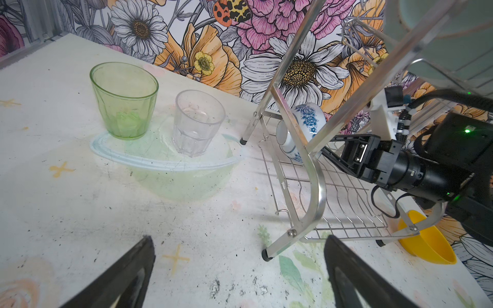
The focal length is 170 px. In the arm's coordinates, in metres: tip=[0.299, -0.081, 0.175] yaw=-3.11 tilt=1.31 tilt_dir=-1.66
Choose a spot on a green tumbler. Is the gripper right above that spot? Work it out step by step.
Green tumbler: at (132, 87)
Spot straight below the gripper: (180, 300)
Error right in the picture ≈ -0.150 m
Error up in the picture ≈ 0.246 m
Picture right, in the arm's axes = (cos(yaw), sin(yaw)) = (cos(-3.11), sin(-3.11)) = (-1.000, -0.032)
Picture up, in the arm's axes = (-sin(yaw), cos(yaw)) = (0.032, -1.000)
Move = error right · picture right + error up · picture up = -0.150 · (-1.000, -0.032) + 0.246 · (0.032, -1.000) = (0.158, -0.241) m
Goal = tip + move = (0.299, -0.081) + (0.158, -0.241) = (0.457, -0.322) m
Distance to move = √(0.158² + (-0.241)²) = 0.288 m
Lined up (within 0.02 m)? 0.288 ≥ 0.02, so no
